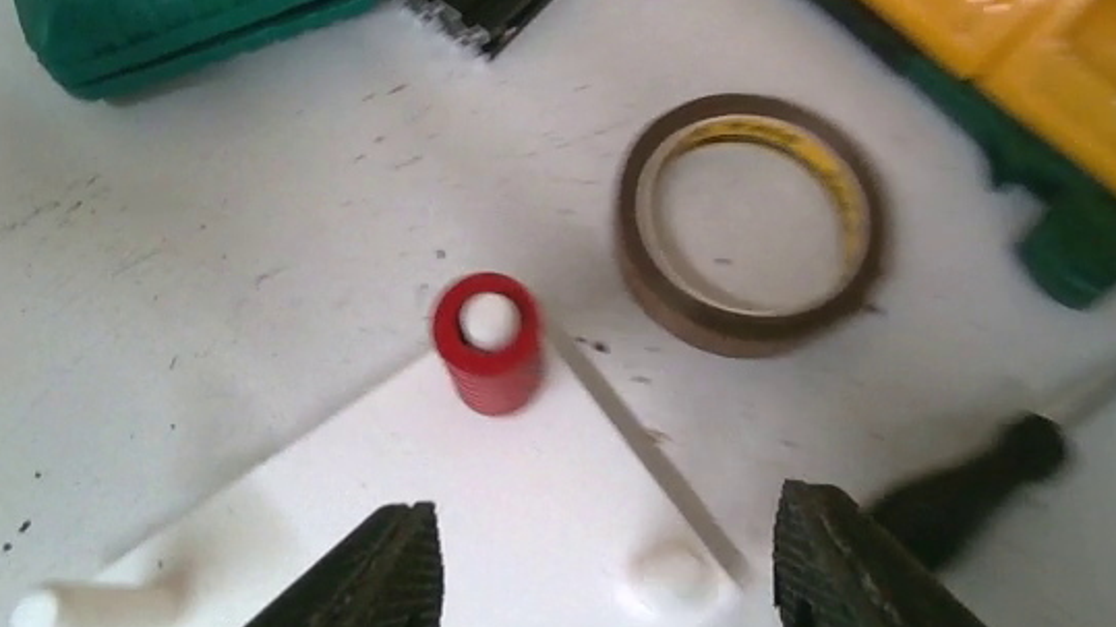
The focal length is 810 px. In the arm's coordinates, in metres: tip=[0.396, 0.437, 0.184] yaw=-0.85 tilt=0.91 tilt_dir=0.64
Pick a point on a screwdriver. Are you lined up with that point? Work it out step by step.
Screwdriver: pixel (941, 508)
Going straight down, the gripper lands at: (547, 594)
Gap right in the picture ≈ 0.117 m
Gap up in the picture ≈ 0.024 m
Picture right, in the arm's axes = (cos(yaw), sin(yaw)) = (cos(-0.85), sin(-0.85)) = (0.660, -0.751)
Picture up, in the arm's axes = (-sin(yaw), cos(yaw)) = (0.751, 0.660)
Move = gap right × picture right + gap up × picture up = 0.117 × (0.660, -0.751) + 0.024 × (0.751, 0.660) = (0.095, -0.072) m
Target = tip + move = (0.396, 0.437) + (0.095, -0.072) = (0.491, 0.365) m
Length of the move = √(0.095² + (-0.072)²) = 0.119 m
Lined up (within 0.02 m)? 0.119 ≥ 0.02, so no
